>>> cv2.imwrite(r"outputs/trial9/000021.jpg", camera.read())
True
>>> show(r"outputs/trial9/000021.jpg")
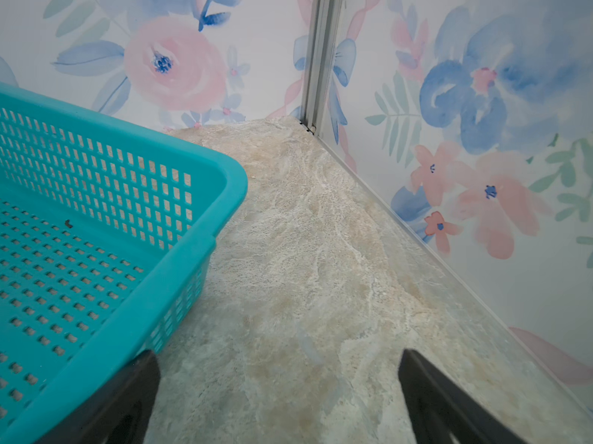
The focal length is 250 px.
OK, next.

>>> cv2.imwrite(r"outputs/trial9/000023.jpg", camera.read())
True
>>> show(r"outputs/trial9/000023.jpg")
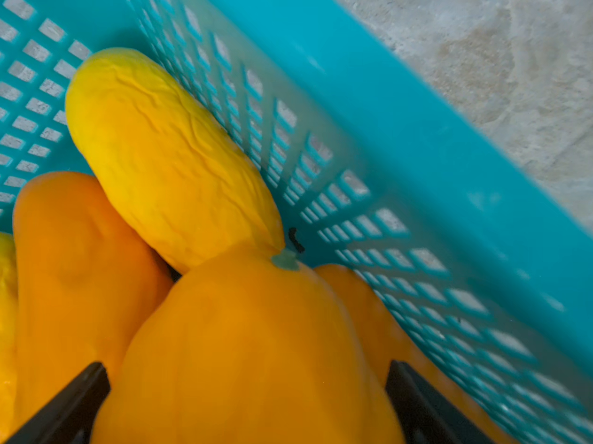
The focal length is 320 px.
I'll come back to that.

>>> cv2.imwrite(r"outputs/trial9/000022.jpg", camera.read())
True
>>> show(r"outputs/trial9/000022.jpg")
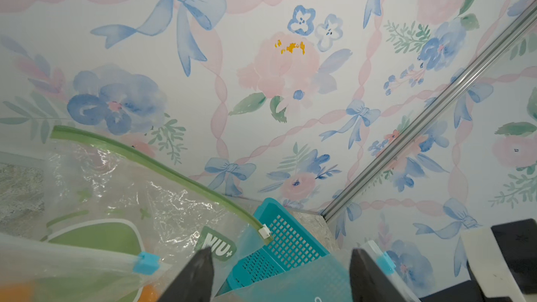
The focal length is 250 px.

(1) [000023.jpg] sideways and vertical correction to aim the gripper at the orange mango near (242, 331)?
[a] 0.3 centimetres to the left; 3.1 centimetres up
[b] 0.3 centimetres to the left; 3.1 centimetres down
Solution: a
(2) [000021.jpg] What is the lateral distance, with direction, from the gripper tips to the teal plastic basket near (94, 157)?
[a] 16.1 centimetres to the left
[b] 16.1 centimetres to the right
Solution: a
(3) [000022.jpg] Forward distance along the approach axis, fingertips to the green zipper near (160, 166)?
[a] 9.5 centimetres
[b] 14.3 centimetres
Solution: b
